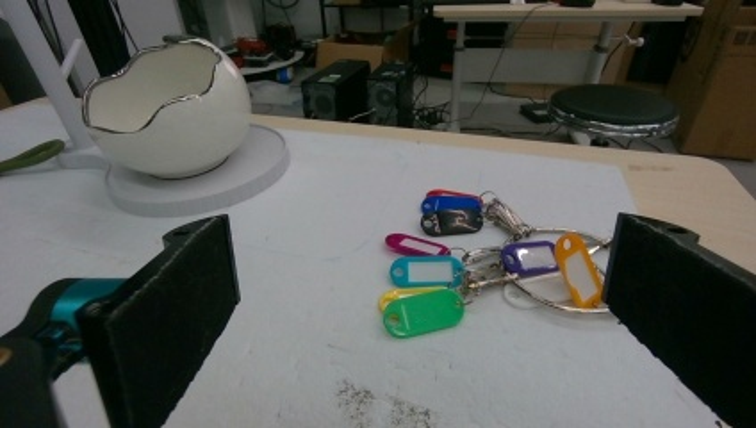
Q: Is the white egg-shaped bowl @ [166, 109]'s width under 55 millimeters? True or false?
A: false
